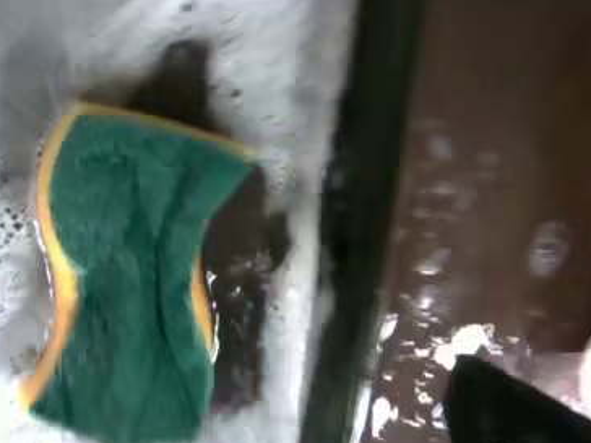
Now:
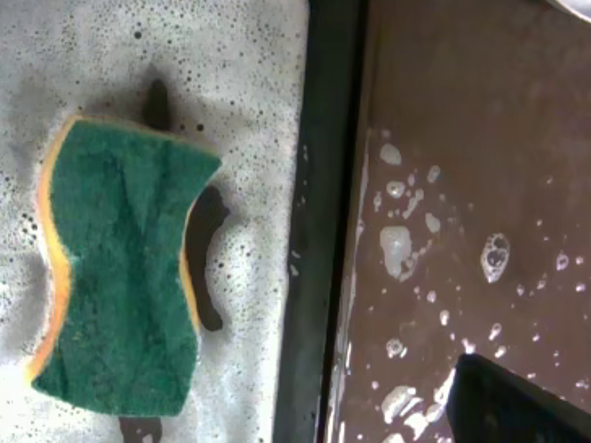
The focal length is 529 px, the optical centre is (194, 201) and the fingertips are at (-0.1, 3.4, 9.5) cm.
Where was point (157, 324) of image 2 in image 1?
[168, 343]
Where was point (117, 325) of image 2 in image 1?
[128, 347]
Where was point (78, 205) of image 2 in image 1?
[83, 212]
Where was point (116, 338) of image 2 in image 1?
[126, 362]
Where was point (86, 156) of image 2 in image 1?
[92, 157]
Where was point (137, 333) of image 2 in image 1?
[147, 355]
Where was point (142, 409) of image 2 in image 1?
[154, 437]
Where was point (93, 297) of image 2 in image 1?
[102, 315]
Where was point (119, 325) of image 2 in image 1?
[130, 347]
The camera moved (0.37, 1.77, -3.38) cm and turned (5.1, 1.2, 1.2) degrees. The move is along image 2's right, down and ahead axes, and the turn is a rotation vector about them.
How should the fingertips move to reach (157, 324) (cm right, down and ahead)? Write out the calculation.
In image 1: (168, 343)
Lens distortion: small
Without the rotation = (168, 343) rotated by (-5.1, -1.2, -1.2) degrees = (160, 396)
Shift in y = 396 − 324 = 72 px
Pixels from centre = 396 − 201 = 195 px
Depth = (focal length × move down − pixels from centre × move ahead) / shift = (529 × 1.77 − 195 × (-3.38)) / 72 = (936.33 − (-659.1)) / 72 = 1595.43 / 72 = 22.2 cm
Right of the camera = (x − centre x) × depth / focal length = (157 − 194) × 22.2 / 529 = -1.6 cm
Down from the camera = (y − centre y) × depth / focal length = (324 − 201) × 22.2 / 529 = 5.2 cm
From the fingertips = (right, down, depth) − fingertips = (-1.6, 5.2, 22.2) − (-0.1, 3.4, 9.5) = (-1.5, 1.8, 12.7) cm
Between the fingers? no
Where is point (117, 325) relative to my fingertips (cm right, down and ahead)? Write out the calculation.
In image 1: (128, 347)
Lens distortion: small
Without the rotation = (128, 347) rotated by (-5.1, -1.2, -1.2) degrees = (118, 401)
Shift in y = 401 − 325 = 76 px
Pixels from centre = 401 − 201 = 200 px
Depth = (focal length × move down − pixels from centre × move ahead) / shift = (529 × 1.77 − 200 × (-3.38)) / 76 = (936.33 − (-676)) / 76 = 1612.33 / 76 = 21.2 cm
Right of the camera = (x − centre x) × depth / focal length = (117 − 194) × 21.2 / 529 = -3.1 cm
Down from the camera = (y − centre y) × depth / focal length = (325 − 201) × 21.2 / 529 = 5.0 cm
From the fingertips = (right, down, depth) − fingertips = (-3.1, 5.0, 21.2) − (-0.1, 3.4, 9.5) = (-3.0, 1.6, 11.7) cm
Between the fingers? no
